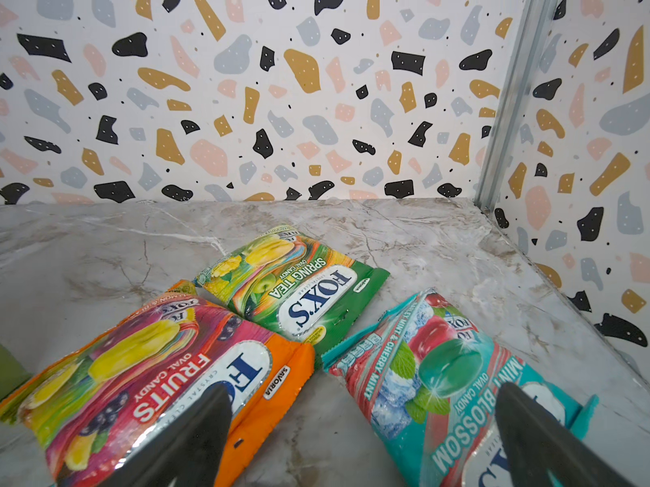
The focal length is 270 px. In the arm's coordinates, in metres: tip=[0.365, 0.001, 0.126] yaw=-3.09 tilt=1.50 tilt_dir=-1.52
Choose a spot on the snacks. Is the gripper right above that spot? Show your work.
Snacks: pixel (157, 371)
Where the gripper would land: below the image
Gap right in the image: about -0.133 m
Gap up in the image: about 0.056 m
Image right, in the arm's axes = (cos(yaw), sin(yaw)) = (cos(-3.09), sin(-3.09)) = (-0.999, -0.052)
Image up, in the arm's axes = (-sin(yaw), cos(yaw)) = (0.052, -0.999)
Move = gap right * image right + gap up * image up = -0.133 * (-0.999, -0.052) + 0.056 * (0.052, -0.999) = (0.136, -0.049) m
Goal = tip + move = (0.365, 0.001) + (0.136, -0.049) = (0.501, -0.048) m
Distance to move = sqrt(0.136^2 + (-0.049)^2) = 0.145 m
Lined up (within 0.02 m)? 0.145 >= 0.02, so no
